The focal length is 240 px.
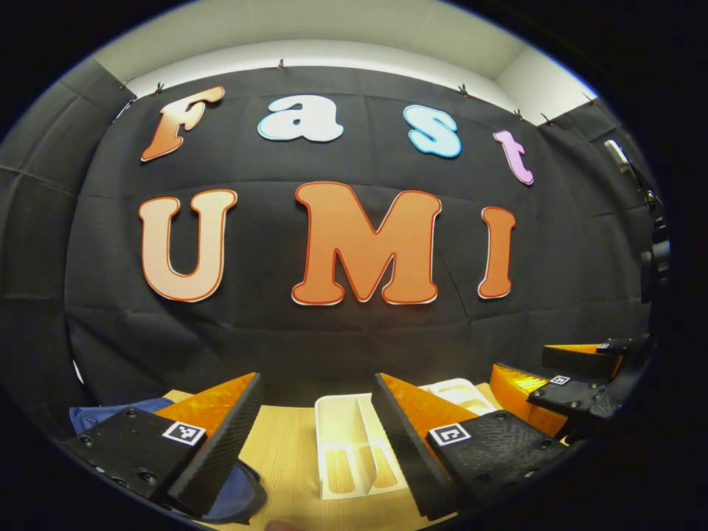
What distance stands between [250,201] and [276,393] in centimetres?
60.8

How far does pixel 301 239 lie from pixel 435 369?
56.3cm

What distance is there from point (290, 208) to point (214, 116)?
0.454 metres

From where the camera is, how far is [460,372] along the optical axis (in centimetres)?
60.9

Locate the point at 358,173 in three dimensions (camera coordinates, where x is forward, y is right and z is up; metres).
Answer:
(0.553, 0.019, 0.261)

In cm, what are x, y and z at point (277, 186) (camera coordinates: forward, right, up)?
(51.6, -17.7, 21.6)

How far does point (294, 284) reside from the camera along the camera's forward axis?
528mm

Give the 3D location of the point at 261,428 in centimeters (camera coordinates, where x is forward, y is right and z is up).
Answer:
(46.0, -23.0, -50.5)

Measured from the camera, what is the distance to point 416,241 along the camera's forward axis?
1.875 feet

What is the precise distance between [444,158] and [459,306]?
1.585ft

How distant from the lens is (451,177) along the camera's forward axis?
0.601m

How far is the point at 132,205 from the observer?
437 millimetres

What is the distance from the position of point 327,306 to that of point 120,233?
2.161 feet

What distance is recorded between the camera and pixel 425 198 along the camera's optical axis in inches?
22.83

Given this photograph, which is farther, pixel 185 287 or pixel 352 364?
pixel 352 364

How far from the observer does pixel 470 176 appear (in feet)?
2.025

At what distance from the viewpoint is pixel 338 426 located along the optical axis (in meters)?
0.419

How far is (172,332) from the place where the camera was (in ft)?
1.612

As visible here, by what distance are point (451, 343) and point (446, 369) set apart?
10.0 centimetres

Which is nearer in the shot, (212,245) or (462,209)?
(212,245)

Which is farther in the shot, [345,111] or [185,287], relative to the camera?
[345,111]
